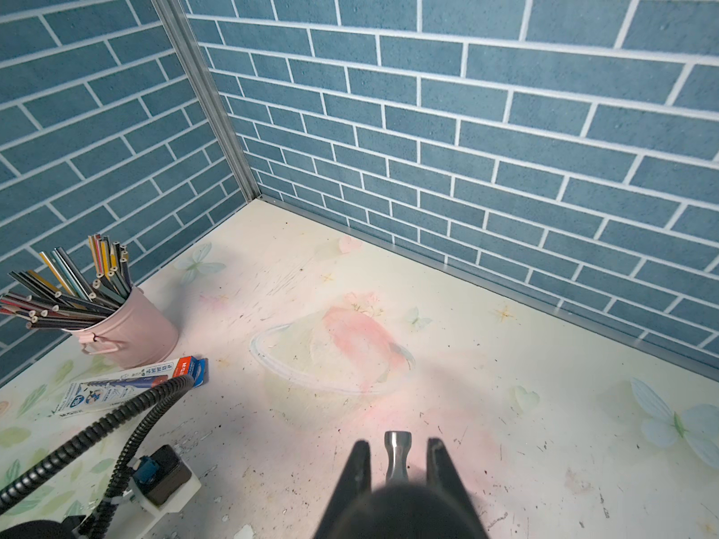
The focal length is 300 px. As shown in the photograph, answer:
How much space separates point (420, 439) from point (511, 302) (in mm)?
269

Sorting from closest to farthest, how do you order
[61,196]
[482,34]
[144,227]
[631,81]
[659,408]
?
[631,81], [482,34], [659,408], [61,196], [144,227]

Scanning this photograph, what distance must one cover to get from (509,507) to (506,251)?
13.50 inches

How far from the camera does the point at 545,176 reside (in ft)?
1.273

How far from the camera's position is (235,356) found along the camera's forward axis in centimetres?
51.5

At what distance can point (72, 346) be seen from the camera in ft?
1.899

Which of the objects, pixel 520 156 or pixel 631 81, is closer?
pixel 631 81

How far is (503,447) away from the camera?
1.203 feet

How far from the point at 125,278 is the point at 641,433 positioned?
2.364 feet

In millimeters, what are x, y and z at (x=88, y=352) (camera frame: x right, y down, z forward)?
(-379, 110, 468)

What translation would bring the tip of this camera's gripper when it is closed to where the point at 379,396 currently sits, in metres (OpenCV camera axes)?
(0.020, 0.120, 0.342)

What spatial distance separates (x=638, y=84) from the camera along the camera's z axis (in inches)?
11.11

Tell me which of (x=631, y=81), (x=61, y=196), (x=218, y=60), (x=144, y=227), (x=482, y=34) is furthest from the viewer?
(x=144, y=227)

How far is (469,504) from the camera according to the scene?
0.226 ft

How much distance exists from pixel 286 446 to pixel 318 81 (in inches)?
20.72

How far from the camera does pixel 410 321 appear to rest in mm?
509

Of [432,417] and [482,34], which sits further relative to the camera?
[432,417]

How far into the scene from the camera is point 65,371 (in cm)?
54.5

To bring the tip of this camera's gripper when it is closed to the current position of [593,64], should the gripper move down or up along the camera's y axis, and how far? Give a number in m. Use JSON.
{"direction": "up", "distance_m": 0.252}

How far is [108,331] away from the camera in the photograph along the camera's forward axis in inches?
17.86

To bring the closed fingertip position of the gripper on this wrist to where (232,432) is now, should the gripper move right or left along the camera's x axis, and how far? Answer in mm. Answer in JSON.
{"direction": "left", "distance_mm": 184}

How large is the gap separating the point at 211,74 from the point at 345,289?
509 mm

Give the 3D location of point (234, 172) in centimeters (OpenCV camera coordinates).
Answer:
(-31.2, -22.9, 81.6)

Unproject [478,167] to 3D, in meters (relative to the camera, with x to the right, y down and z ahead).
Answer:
(0.179, -0.141, 0.439)

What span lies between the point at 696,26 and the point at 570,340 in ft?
1.206

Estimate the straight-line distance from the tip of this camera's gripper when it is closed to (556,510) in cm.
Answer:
37.3

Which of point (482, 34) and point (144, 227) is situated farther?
point (144, 227)
